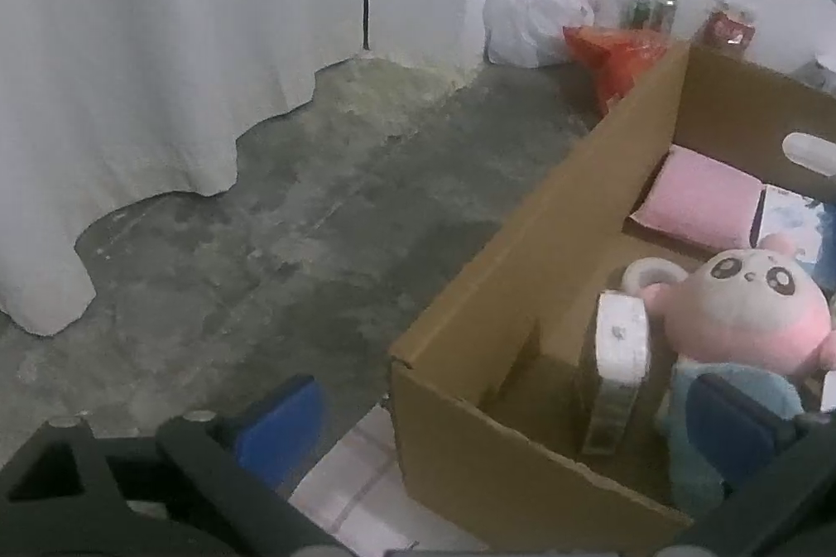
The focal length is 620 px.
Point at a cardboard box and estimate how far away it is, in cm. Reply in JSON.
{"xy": [482, 373], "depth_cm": 32.2}
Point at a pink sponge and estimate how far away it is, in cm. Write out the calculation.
Pixel: (703, 201)
Edges: (654, 183), (753, 221)
Size in the image = sqrt((753 - 654)**2 + (221 - 183)**2) = 106 px
Actual size ~ 8.6 cm
Distance from the camera = focal length * actual size / size in the image = 620 * 8.6 / 106 = 50.3 cm
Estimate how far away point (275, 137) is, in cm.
128.2
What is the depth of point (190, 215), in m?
1.085
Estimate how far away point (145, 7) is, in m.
0.870
